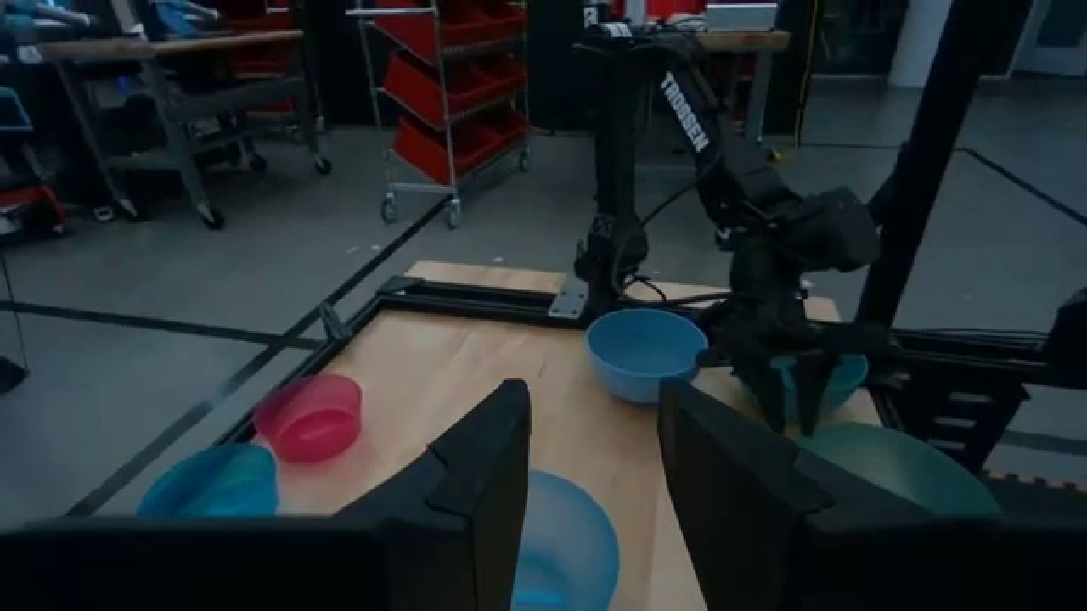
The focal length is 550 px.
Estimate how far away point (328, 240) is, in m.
3.130
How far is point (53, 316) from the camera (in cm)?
244.4
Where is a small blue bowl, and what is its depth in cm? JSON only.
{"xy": [568, 554], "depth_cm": 48.8}
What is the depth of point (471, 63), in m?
3.366
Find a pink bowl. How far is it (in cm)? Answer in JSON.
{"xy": [308, 418], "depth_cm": 66.1}
